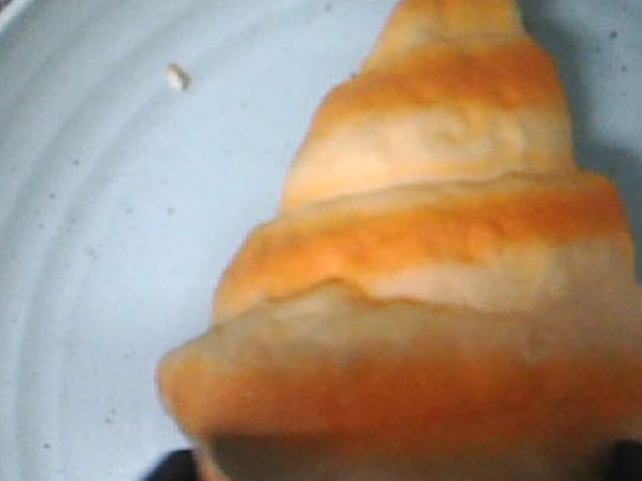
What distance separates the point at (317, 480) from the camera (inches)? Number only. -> 4.7
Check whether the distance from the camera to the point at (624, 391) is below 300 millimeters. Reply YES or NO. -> YES
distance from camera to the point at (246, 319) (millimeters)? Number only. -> 130
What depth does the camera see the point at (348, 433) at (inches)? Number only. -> 4.6
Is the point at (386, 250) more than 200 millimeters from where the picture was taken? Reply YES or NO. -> NO
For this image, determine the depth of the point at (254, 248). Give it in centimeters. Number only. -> 13.9
